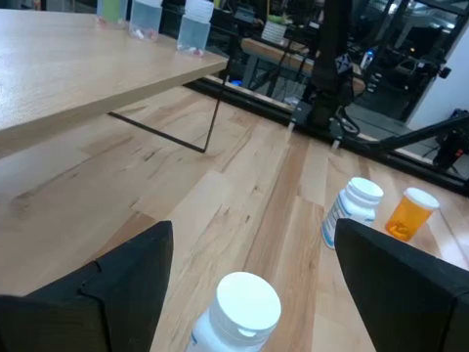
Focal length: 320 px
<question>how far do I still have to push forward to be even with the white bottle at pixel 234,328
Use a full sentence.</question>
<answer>The fingertips would come level with the white bottle at pixel 234,328 after a forward move of 33 mm.</answer>
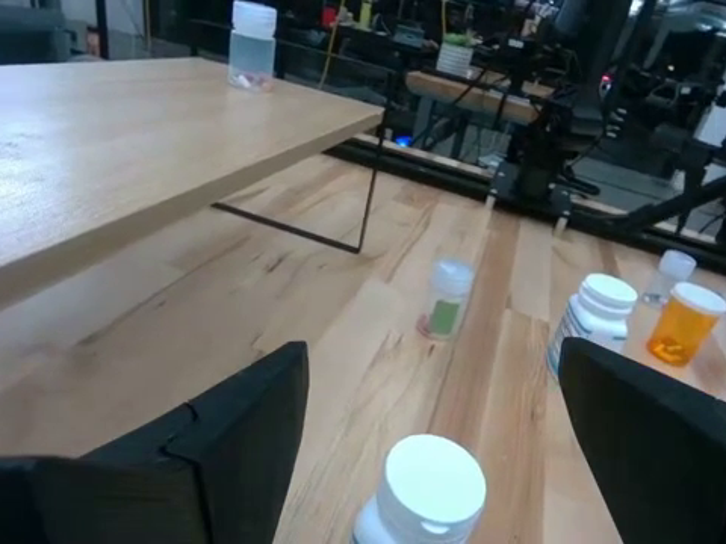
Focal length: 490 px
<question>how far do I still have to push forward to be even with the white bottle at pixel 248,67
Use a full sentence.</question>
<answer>The fingertips would come level with the white bottle at pixel 248,67 after a forward move of 322 mm.</answer>
